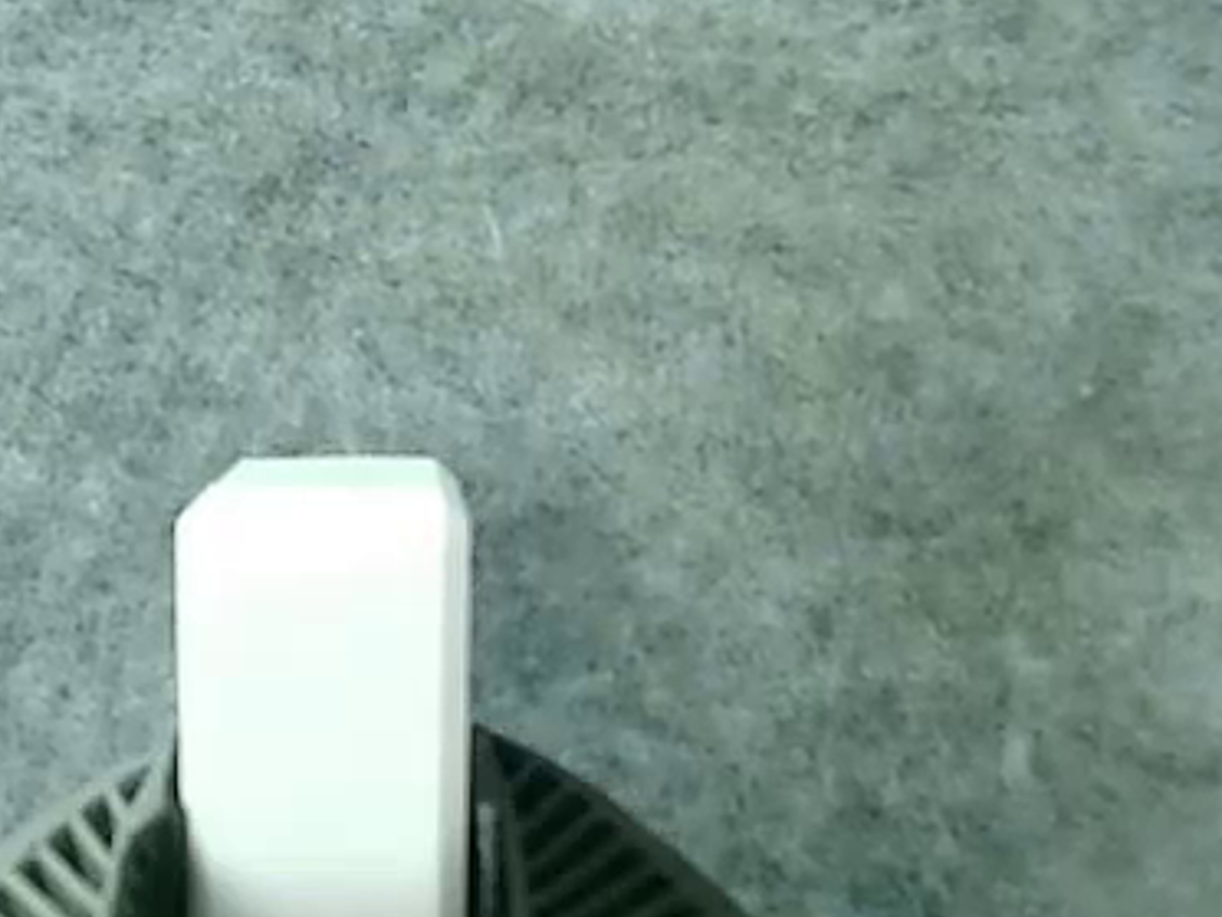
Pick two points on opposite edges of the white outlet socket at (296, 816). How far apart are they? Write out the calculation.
Actual size: about 2.2 cm
Edge pixels: (185, 816), (468, 816)
Size in the image = 468 - 185 = 283 px
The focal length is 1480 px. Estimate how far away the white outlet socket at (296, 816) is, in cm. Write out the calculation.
Depth = focal length * actual size / size in the image = 1480 * 2.2 / 283 = 11.5 cm
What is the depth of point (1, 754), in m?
0.168
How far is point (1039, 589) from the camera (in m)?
0.175
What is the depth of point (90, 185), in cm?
19.3
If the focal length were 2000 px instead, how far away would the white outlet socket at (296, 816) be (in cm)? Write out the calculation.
Depth = focal length * actual size / size in the image = 2000 * 2.2 / 283 = 15.5 cm
